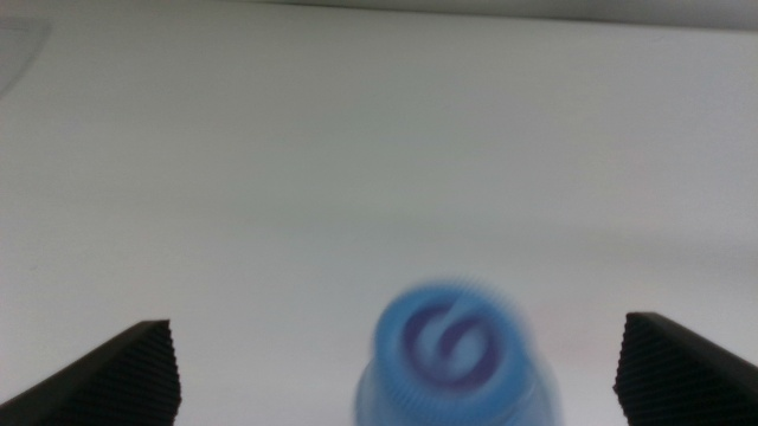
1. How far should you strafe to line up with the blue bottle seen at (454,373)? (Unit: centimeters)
right: 0.8 centimeters
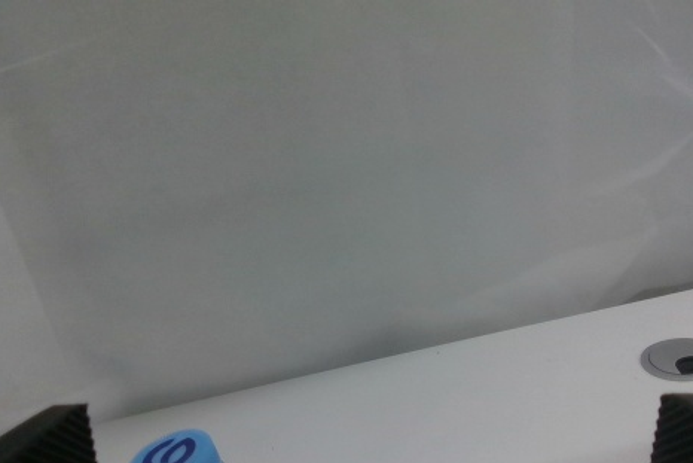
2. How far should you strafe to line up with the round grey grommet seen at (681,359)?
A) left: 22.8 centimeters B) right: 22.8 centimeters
B)
